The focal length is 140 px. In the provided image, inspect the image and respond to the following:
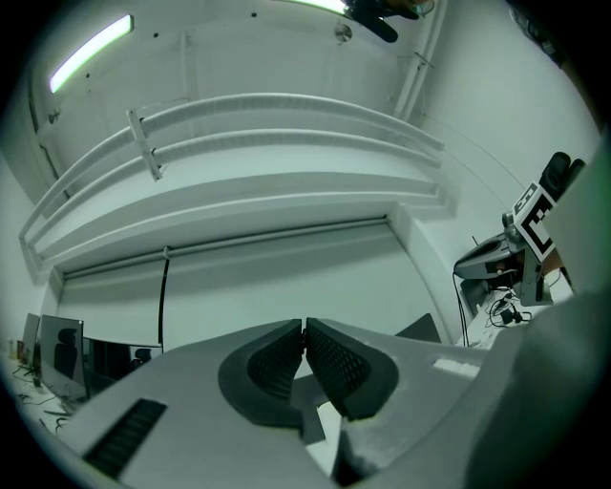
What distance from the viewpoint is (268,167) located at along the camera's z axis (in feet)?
2.908

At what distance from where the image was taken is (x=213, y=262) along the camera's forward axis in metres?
0.799

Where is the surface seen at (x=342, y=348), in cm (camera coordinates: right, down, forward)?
(2.0, 5.3, 6.4)

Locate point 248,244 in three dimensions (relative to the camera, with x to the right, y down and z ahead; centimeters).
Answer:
(-35.9, -1.4, 90.4)

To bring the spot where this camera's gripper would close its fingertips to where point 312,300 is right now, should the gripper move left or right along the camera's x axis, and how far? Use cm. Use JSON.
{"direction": "right", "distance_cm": 3.8}

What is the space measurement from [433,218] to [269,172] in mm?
1461

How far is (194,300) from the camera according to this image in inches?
25.69

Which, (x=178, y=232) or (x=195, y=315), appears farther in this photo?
(x=178, y=232)

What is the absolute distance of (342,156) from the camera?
115.9cm

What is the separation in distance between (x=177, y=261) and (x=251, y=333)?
1.052 meters

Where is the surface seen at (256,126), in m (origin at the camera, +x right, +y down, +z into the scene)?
(-0.591, -1.486, 1.440)

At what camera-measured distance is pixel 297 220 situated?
3.108ft

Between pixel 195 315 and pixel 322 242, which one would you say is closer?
pixel 195 315

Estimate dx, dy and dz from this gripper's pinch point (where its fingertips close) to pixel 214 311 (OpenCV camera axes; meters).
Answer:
(-0.472, 0.287, 0.530)

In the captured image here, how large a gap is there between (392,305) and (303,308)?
0.553 m

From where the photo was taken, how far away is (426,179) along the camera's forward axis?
1.307m

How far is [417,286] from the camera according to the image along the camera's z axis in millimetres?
866

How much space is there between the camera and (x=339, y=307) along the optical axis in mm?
737

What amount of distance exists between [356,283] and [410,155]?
1140 millimetres

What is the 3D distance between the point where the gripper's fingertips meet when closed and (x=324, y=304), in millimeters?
686

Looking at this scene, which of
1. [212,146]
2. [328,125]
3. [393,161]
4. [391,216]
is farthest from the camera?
[328,125]

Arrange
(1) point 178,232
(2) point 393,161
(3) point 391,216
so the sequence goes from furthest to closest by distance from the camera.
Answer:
(2) point 393,161 → (3) point 391,216 → (1) point 178,232

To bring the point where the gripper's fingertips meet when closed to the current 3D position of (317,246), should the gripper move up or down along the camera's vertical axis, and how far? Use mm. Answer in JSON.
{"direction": "up", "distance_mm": 48}

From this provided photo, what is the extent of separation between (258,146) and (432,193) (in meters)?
2.021

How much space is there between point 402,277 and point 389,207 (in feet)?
1.976

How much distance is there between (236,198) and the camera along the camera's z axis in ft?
2.839

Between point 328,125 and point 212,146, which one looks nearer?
point 212,146
